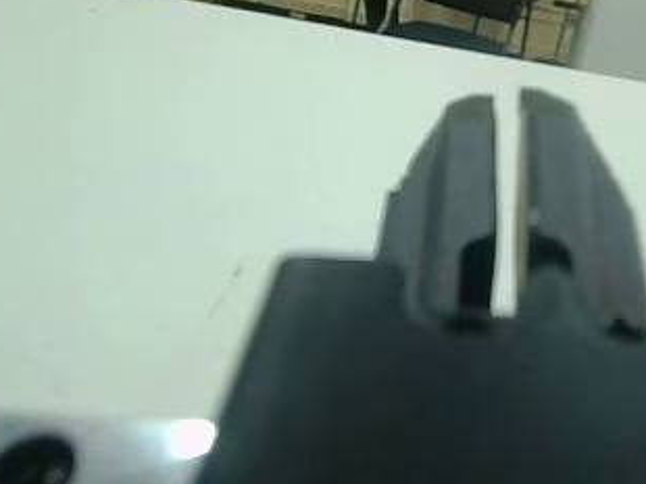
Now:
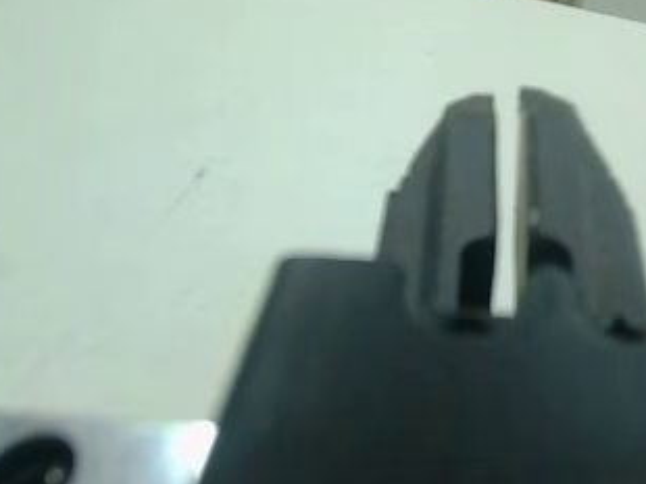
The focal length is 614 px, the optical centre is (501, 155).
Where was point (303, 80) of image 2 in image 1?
[326, 165]
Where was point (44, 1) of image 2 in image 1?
[76, 97]
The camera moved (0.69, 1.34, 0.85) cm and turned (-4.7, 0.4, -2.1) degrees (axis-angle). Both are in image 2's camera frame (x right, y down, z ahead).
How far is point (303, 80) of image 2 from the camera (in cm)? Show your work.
Match in image 1: (326, 165)
Lens distortion: small
Corrected for the turn = (326, 165) rotated by (4.7, -0.4, 2.1) degrees = (322, 108)
Disparity in y = 108 − 80 = 28 px
Pixels from centre = 108 − 155 = -47 px
Depth = (focal length × move down − pixels from centre × move ahead) ÷ disparity = (614 × 1.34 − (-47) × 0.85) ÷ 28 = (822.76 − (-39.95)) ÷ 28 = 862.71 ÷ 28 = 30.8 cm
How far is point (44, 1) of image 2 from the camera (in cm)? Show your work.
Match in image 1: (76, 97)
Lens distortion: small
Corrected for the turn = (76, 97) rotated by (4.7, -0.4, 2.1) degrees = (68, 29)
Disparity in y = 29 − 1 = 28 px
Pixels from centre = 29 − 155 = -126 px
Depth = (focal length × move down − pixels from centre × move ahead) ÷ disparity = (614 × 1.34 − (-126) × 0.85) ÷ 28 = (822.76 − (-107.1)) ÷ 28 = 929.86 ÷ 28 = 33.2 cm
